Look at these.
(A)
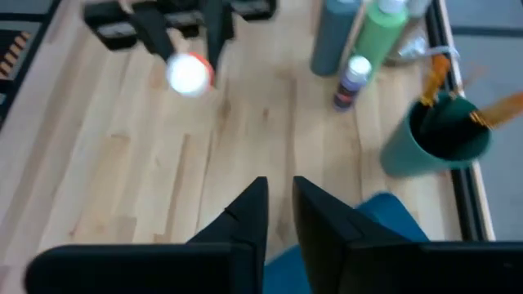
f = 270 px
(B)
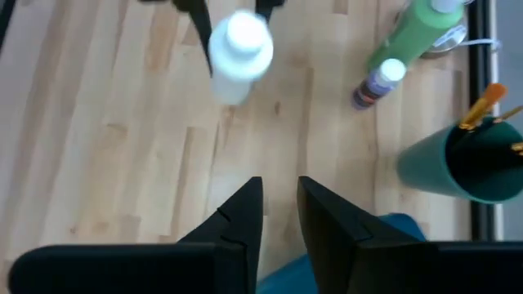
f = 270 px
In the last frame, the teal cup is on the right.
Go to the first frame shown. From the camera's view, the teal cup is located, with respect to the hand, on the right.
